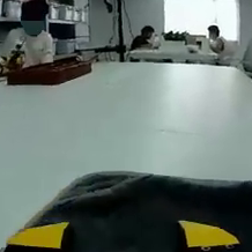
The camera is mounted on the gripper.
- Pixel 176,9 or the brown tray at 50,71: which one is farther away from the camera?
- pixel 176,9
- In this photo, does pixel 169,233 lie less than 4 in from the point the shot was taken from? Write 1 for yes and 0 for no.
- 0
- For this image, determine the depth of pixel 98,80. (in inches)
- about 36 in
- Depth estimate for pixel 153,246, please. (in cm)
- about 16 cm
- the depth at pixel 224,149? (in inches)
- about 13 in
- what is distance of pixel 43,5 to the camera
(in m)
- about 1.83 m
